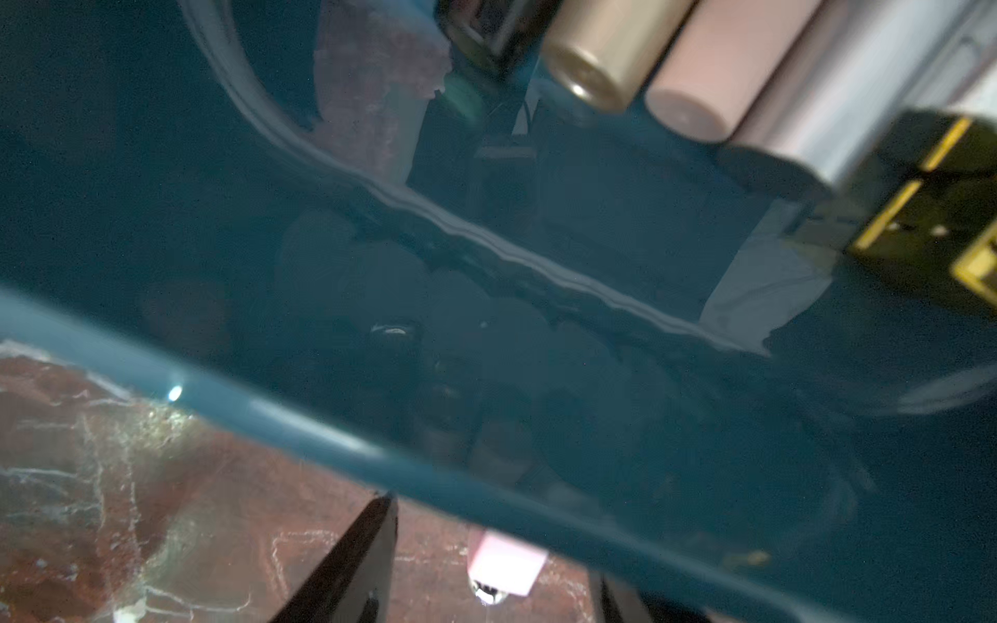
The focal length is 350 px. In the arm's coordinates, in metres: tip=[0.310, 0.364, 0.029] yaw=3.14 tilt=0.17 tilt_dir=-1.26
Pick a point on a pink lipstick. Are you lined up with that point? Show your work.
Pink lipstick: at (504, 563)
Where the gripper would land: (492, 462)
Offset right in the image ≈ 0.004 m
Offset up in the image ≈ -0.019 m
Image right, in the arm's axes = (cos(yaw), sin(yaw)) = (cos(3.14), sin(3.14)) = (-1.000, 0.002)
Image up, in the arm's axes = (-sin(yaw), cos(yaw)) = (-0.002, -1.000)
Move = offset right · image right + offset up · image up = 0.004 · (-1.000, 0.002) + (-0.019) · (-0.002, -1.000) = (-0.004, 0.019) m
New position = tip + move = (0.310, 0.364) + (-0.004, 0.019) = (0.306, 0.383) m
Distance to move = √((-0.004)² + 0.019²) = 0.019 m
Lined up (within 0.02 m)? 0.019 < 0.02, so yes
